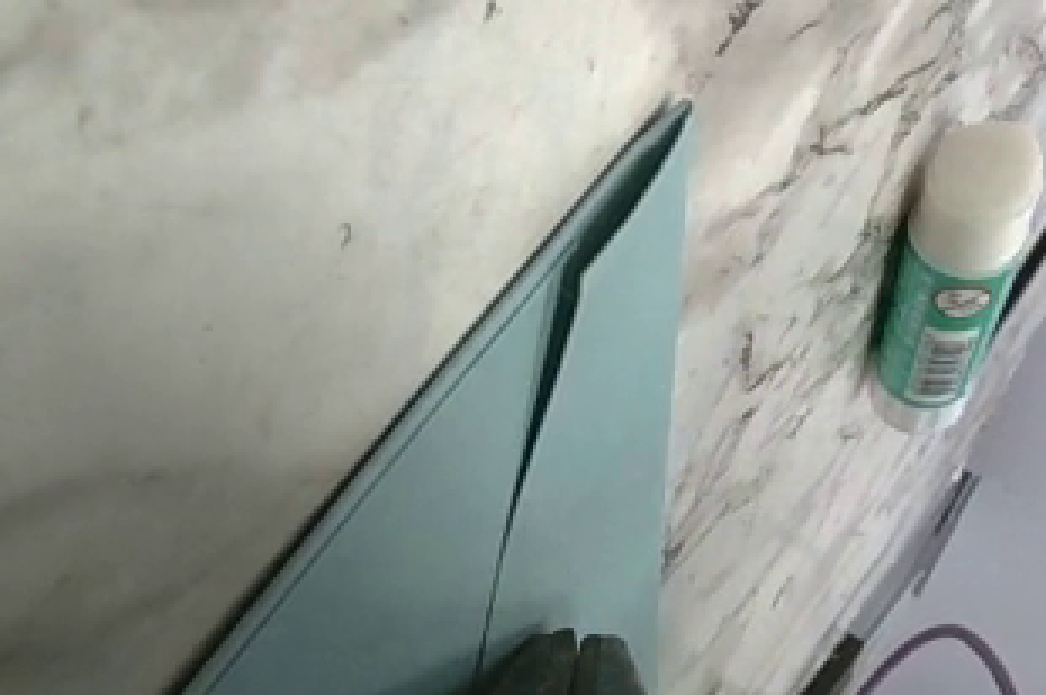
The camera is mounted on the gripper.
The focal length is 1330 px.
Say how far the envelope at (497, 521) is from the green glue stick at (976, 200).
Approx. 11.6 centimeters.
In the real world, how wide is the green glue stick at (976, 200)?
Approx. 1.9 centimeters.
